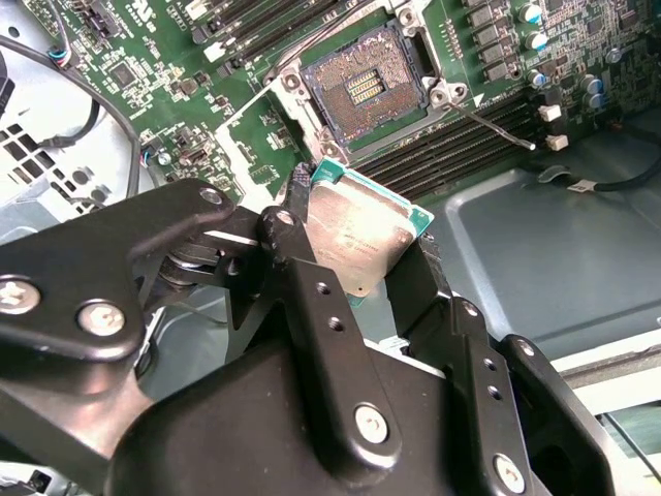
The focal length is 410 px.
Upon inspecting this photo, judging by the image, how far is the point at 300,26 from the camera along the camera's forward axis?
21.7 cm

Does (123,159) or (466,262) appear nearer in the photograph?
(466,262)

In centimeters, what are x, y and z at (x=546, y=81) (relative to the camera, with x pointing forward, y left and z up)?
(23.0, -12.4, 9.4)

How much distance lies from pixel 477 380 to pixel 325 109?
19.2 cm

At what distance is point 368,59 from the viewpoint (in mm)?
226

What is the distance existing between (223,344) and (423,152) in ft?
0.607

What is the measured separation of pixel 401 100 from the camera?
23.9cm

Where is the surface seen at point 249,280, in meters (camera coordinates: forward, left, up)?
(0.115, 0.022, -0.010)

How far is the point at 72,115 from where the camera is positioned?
255 millimetres

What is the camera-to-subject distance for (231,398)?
6.4 cm

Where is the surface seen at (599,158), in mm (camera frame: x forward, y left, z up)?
(235, -157, 51)

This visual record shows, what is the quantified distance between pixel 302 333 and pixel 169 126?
218 millimetres

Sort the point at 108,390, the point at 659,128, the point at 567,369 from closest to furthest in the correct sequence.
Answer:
1. the point at 108,390
2. the point at 567,369
3. the point at 659,128

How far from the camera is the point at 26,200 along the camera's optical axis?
19.1 centimetres

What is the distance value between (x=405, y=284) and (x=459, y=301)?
2.6 centimetres

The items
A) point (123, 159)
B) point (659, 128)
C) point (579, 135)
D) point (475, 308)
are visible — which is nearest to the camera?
point (475, 308)

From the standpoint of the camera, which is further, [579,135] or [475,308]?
[579,135]

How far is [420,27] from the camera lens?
21.5 centimetres

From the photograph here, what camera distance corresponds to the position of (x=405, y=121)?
24.7cm

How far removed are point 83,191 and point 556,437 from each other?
300 millimetres

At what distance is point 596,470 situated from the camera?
82mm

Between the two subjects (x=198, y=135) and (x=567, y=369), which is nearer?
(x=567, y=369)

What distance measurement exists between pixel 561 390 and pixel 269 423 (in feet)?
0.244
